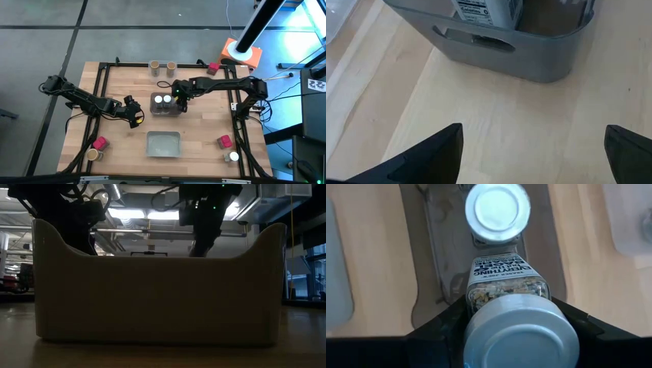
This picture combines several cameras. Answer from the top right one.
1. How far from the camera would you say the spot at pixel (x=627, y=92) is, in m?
0.187 m.
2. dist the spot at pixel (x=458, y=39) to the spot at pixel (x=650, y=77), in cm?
15.1 cm.
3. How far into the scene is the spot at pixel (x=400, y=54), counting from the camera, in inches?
9.7 in.
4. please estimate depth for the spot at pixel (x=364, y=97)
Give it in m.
0.238 m.
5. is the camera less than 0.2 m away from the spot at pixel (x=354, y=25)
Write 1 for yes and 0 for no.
0
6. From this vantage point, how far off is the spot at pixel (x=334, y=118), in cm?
23.7 cm.
